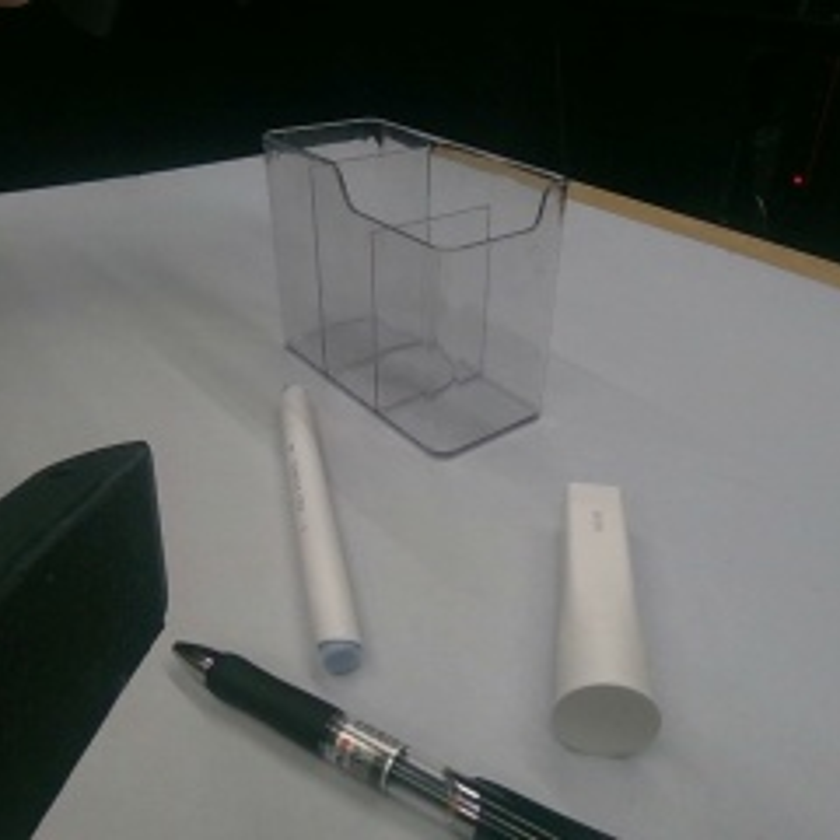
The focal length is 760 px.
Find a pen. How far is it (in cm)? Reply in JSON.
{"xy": [379, 768], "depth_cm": 17.8}
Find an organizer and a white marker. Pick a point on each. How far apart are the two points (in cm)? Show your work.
Organizer: at (365, 236), depth ≈ 28.3 cm
White marker: at (327, 586), depth ≈ 22.4 cm
Difference in the image plane ≈ 11.8 cm
Depth difference = 28.3 - 22.4 = 5.9 cm
Straight-line distance = √(difference in the image plane² + depth difference²) = √(11.8² + 5.9²) = 13.2 cm
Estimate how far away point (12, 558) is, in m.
0.063
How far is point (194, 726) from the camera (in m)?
0.196
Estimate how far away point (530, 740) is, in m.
0.195
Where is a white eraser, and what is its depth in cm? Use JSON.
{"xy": [607, 712], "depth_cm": 18.3}
